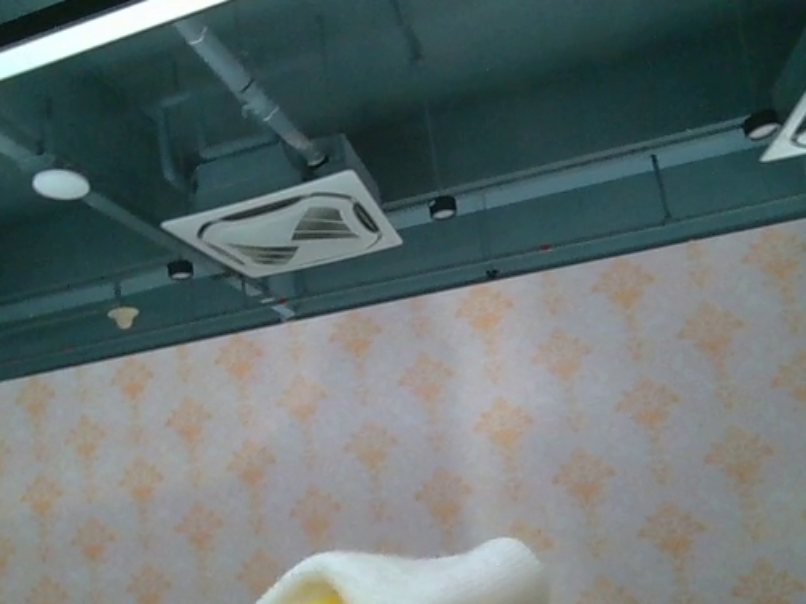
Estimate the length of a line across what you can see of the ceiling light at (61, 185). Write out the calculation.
True size ≈ 24.5 cm
Opposite edges: (33, 185), (89, 185)
Size in the image = 89 - 33 = 56 px
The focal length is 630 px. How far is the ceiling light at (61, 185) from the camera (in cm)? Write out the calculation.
Distance from the camera = focal length × true size / size in the image = 630 × 24.5 / 56 = 275.6 cm
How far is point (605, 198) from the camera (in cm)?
376.3
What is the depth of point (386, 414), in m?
0.684
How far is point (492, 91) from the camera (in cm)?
329.7
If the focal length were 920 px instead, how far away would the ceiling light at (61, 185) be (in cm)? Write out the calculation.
Distance from the camera = focal length × true size / size in the image = 920 × 24.5 / 56 = 402.5 cm
